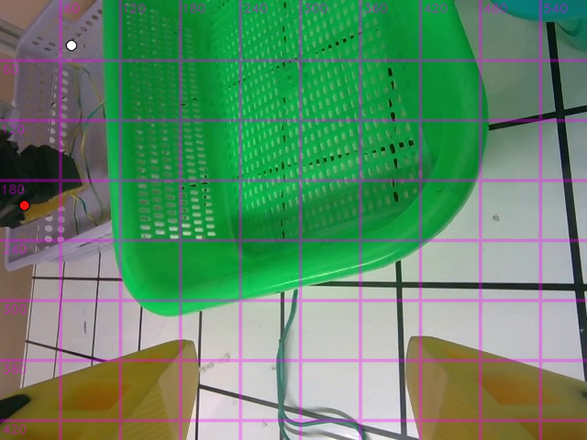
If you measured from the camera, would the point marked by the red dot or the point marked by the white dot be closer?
The point marked by the red dot.
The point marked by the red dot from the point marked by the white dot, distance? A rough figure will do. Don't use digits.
Two hundred eighty-two millimetres.
